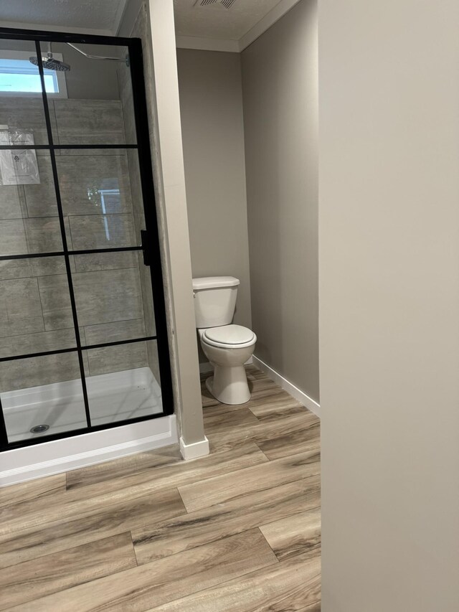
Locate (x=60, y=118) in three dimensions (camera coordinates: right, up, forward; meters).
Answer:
(-0.85, 0.94, 2.21)

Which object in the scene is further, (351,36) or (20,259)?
(20,259)

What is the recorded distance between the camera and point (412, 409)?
83 cm

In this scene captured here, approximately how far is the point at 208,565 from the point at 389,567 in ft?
3.12

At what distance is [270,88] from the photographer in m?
2.90

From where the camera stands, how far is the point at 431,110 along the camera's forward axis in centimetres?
71

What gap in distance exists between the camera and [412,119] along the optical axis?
74cm

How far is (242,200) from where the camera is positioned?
3.50 metres

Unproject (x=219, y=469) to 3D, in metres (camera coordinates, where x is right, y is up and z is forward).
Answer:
(-0.05, -0.86, 2.30)

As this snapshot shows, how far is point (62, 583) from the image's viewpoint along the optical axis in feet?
5.43

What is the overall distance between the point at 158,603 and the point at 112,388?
4.21 ft

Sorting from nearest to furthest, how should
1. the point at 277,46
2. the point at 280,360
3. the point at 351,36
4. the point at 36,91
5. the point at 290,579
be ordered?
the point at 351,36, the point at 290,579, the point at 36,91, the point at 277,46, the point at 280,360

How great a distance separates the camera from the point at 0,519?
6.63 feet

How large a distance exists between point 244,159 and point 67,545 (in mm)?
2800

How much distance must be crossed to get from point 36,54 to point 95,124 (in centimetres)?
39

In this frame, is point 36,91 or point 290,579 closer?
point 290,579

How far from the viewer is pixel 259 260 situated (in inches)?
133

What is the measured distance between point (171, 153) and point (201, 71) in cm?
147

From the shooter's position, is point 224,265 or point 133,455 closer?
point 133,455

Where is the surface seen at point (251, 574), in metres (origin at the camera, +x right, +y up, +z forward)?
(0.08, -1.00, 1.64)

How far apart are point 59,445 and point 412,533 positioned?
78.5 inches

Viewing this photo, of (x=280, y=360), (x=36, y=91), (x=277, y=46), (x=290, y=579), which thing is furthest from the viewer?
(x=280, y=360)

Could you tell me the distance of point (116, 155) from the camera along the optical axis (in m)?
2.32
